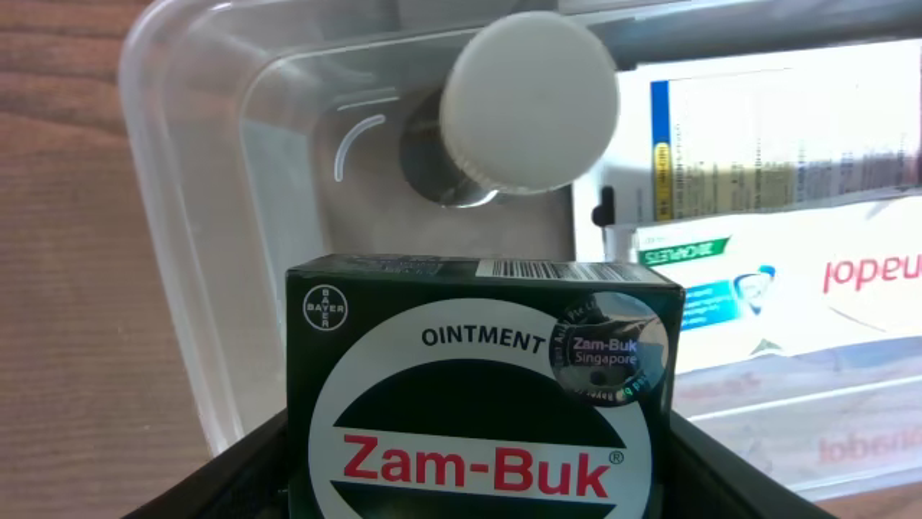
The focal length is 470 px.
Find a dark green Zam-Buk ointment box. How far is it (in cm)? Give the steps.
Position in the image: (483, 389)
Endpoints: (288, 387), (670, 387)
Apparent span = 670 - 288 = 382 px
Actual span ≈ 6.0 cm
Depth = focal length × actual span / apparent span = 470 × 6.0 / 382 = 7.4 cm
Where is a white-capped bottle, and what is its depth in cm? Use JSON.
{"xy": [532, 100], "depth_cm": 7.7}
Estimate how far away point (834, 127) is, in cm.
16.5
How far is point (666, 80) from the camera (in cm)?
16.0
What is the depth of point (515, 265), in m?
0.081
